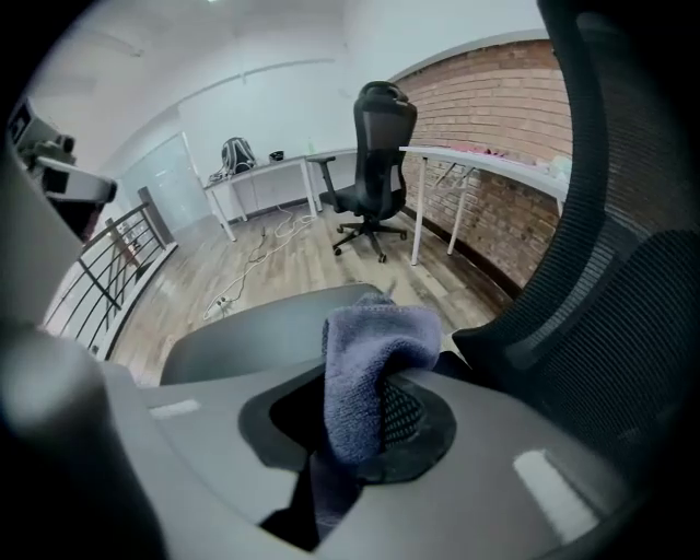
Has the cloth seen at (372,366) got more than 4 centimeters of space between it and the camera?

yes

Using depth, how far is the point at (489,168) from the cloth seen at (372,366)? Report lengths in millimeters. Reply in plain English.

The estimated distance from the cloth seen at (372,366) to the point at (489,168) is 627 millimeters.

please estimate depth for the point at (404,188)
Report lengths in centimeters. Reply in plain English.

The point at (404,188) has a depth from the camera of 101.5 centimeters.

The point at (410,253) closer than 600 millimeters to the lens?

no

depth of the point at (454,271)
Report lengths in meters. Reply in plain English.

The estimated depth of the point at (454,271) from the camera is 1.051 meters.

